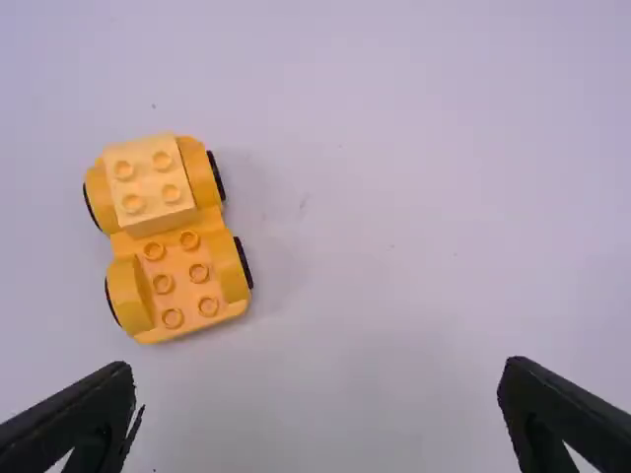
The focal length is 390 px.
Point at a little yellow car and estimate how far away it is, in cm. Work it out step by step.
Location: (182, 272)
Edge pixels: (133, 141), (193, 331)
Span in pixels = √((193 - 133)² + (331 - 141)²) = 199 px
True span ≈ 8.9 cm
Distance = focal length · true span / span in pixels = 390 · 8.9 / 199 = 17.4 cm
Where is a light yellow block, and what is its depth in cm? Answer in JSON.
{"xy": [152, 187], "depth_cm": 16.6}
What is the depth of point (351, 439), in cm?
18.3
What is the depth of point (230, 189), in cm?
21.1
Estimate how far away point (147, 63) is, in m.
0.23
